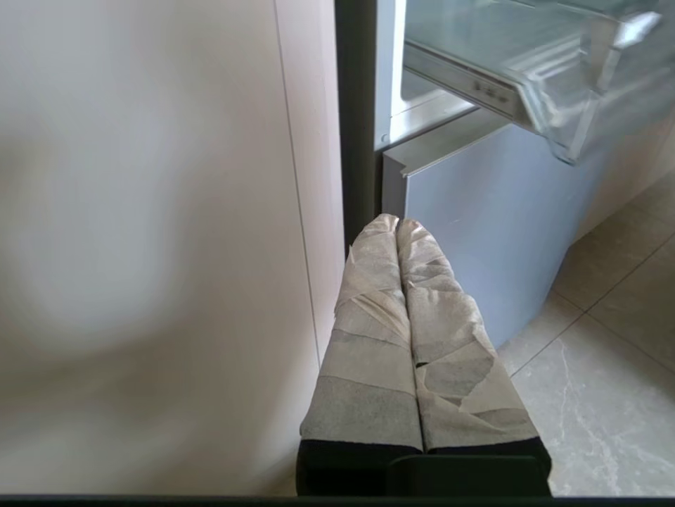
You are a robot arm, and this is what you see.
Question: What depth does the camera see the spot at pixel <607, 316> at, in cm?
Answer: 133.0 cm

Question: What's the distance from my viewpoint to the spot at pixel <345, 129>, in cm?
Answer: 57.6 cm

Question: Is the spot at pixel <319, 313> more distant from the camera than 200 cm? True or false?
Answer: False

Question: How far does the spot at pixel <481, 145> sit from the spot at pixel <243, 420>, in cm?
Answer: 58.2 cm

